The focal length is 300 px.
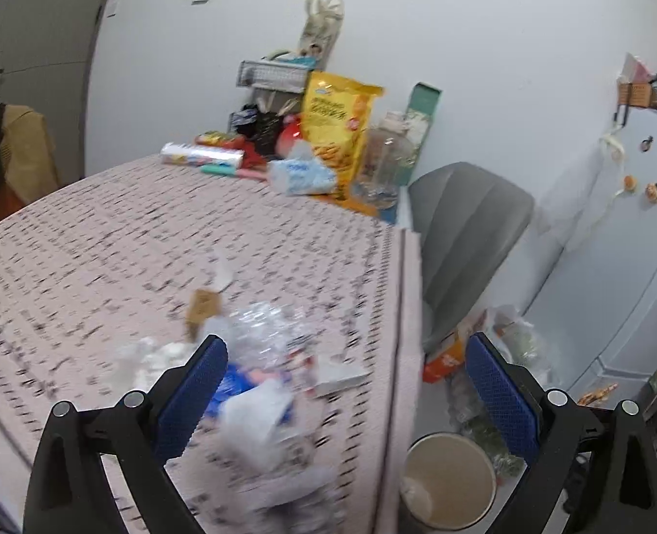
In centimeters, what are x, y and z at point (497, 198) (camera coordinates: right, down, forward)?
(49.4, -19.8, 75.8)

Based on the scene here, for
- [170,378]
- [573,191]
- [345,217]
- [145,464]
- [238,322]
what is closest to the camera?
[145,464]

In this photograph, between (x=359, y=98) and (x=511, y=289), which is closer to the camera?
(x=359, y=98)

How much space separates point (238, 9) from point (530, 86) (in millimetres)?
1154

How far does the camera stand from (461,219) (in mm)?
873

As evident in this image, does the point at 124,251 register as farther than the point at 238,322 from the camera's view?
Yes

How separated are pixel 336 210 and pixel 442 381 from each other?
1012 millimetres

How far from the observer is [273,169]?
60.4 centimetres

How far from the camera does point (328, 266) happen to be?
1.384 feet

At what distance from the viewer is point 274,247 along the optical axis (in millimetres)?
426

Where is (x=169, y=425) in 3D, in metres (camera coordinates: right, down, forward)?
(-0.044, 0.044, 0.065)

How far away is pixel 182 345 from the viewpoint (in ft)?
0.748

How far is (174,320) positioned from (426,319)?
2.446 ft

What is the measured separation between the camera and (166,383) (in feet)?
0.252

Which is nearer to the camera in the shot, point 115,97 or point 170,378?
point 170,378

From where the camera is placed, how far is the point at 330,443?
0.681 ft

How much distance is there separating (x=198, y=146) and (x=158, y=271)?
426 mm

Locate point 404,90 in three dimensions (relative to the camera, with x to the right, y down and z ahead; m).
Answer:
(0.252, -0.598, 0.863)

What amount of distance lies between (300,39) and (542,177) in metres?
1.001

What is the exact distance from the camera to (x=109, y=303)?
0.828 ft

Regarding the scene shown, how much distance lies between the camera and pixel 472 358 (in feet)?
0.334

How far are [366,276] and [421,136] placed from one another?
25.97 inches

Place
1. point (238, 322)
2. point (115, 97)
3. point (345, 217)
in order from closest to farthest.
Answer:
point (238, 322)
point (345, 217)
point (115, 97)
